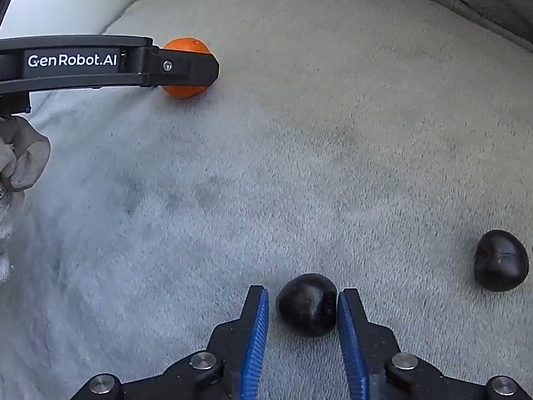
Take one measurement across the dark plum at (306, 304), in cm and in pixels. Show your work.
Physical size ~ 2.4 cm
Endpoints: (305, 335), (308, 274)
Size in the image = sqrt((308 - 305)**2 + (335 - 274)**2) = 61 px
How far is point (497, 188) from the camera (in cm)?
13.2
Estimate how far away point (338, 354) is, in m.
0.125
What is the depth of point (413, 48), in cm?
16.9
